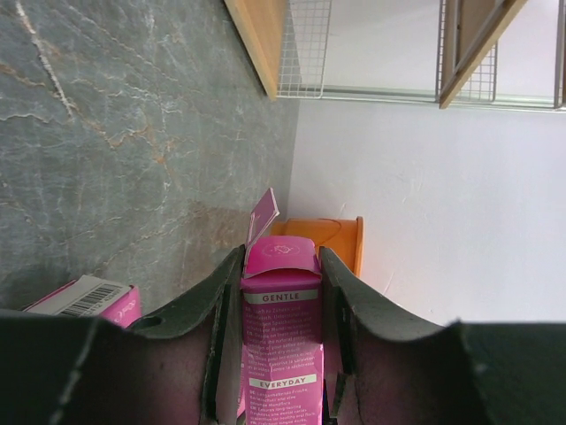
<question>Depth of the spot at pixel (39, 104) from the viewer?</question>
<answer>13 cm</answer>
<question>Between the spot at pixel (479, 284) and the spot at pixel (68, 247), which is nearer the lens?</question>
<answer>the spot at pixel (68, 247)</answer>
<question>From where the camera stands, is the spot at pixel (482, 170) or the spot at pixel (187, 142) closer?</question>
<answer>the spot at pixel (187, 142)</answer>
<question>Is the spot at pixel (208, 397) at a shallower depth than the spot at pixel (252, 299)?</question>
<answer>yes</answer>
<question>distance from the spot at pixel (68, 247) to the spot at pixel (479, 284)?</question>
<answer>88 cm</answer>
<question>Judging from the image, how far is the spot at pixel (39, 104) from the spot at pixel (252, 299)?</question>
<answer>11 cm</answer>
